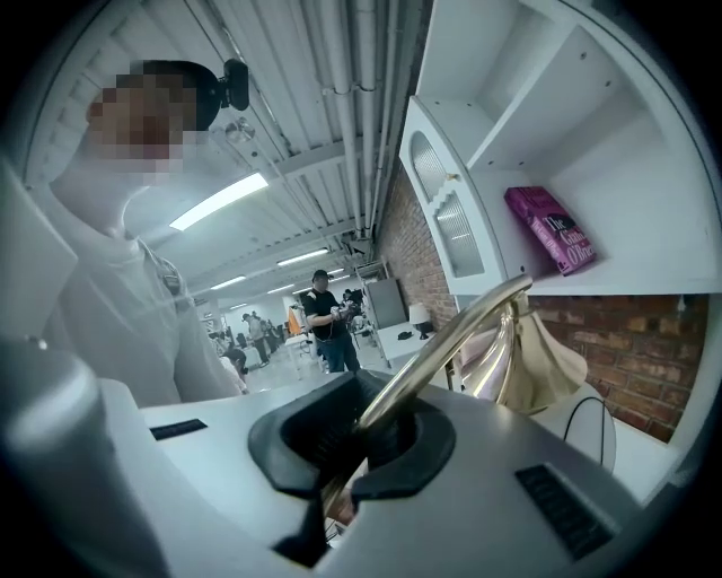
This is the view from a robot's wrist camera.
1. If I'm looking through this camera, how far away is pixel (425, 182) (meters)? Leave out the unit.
0.55
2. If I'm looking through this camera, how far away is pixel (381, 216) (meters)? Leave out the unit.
2.69
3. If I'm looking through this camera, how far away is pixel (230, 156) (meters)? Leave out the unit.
1.12
